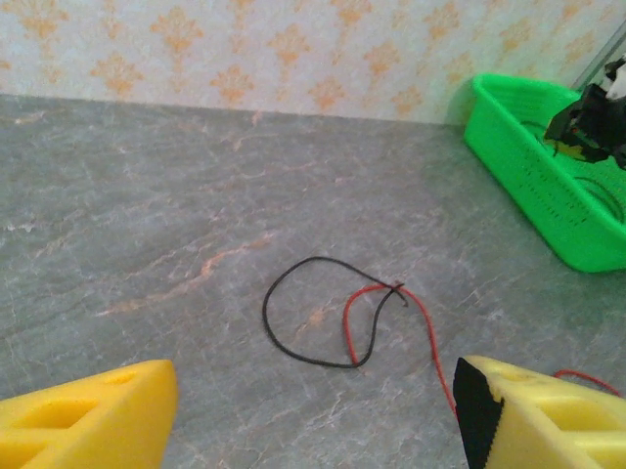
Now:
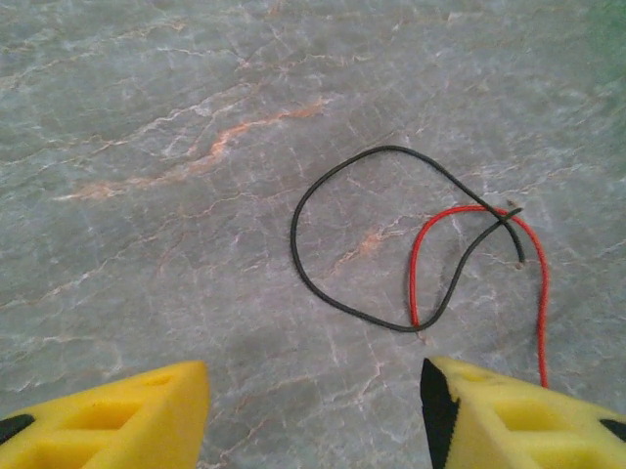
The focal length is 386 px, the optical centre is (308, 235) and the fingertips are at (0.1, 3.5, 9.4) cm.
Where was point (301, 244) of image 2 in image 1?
[271, 323]
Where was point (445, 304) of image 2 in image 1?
[371, 348]
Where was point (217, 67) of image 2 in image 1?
[197, 222]
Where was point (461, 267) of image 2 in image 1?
[375, 323]
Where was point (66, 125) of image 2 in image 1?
[98, 267]
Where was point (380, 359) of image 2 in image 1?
[338, 390]
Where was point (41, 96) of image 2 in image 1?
[79, 250]
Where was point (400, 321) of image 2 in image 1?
[346, 363]
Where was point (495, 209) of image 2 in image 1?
[389, 285]
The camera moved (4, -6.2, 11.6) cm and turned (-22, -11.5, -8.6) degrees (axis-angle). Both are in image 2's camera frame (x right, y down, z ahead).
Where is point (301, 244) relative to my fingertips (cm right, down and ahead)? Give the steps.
Match in image 1: (271, 323)
Lens distortion: small
Without the rotation = (271, 323) rotated by (22, 11.5, 8.6) degrees = (348, 172)
Parallax in y = 172 - 244 = -72 px
Pixels from centre = 172 - 235 = -63 px
Depth = (focal length * move down - pixels from centre * move ahead) / parallax = (386 * (-6.2) - (-63) * 11.6) / (-72) = (-2393.2 - (-730.8)) / (-72) = -1662.4 / (-72) = 23.1 cm
Right of the camera = (x - centre x) * depth / focal length = (301 - 308) * 23.1 / 386 = -0.4 cm
Down from the camera = (y - centre y) * depth / focal length = (244 - 235) * 23.1 / 386 = 0.5 cm
Offset = (right, down, depth) - fingertips = (-0.4, 0.5, 23.1) - (0.1, 3.5, 9.4) = (-0.5, -3.0, 13.7) cm
Is that point where the fingertips would close? no
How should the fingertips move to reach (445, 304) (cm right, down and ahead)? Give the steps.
Match in image 1: (371, 348)
Lens distortion: small
Without the rotation = (371, 348) rotated by (22, 11.5, 8.6) degrees = (444, 213)
Parallax in y = 213 - 304 = -91 px
Pixels from centre = 213 - 235 = -22 px
Depth = (focal length * move down - pixels from centre * move ahead) / parallax = (386 * (-6.2) - (-22) * 11.6) / (-91) = (-2393.2 - (-255.2)) / (-91) = -2138 / (-91) = 23.5 cm
Right of the camera = (x - centre x) * depth / focal length = (445 - 308) * 23.5 / 386 = 8.3 cm
Down from the camera = (y - centre y) * depth / focal length = (304 - 235) * 23.5 / 386 = 4.2 cm
Offset = (right, down, depth) - fingertips = (8.3, 4.2, 23.5) - (0.1, 3.5, 9.4) = (8.2, 0.7, 14.1) cm
Is that point where the fingertips would close? no
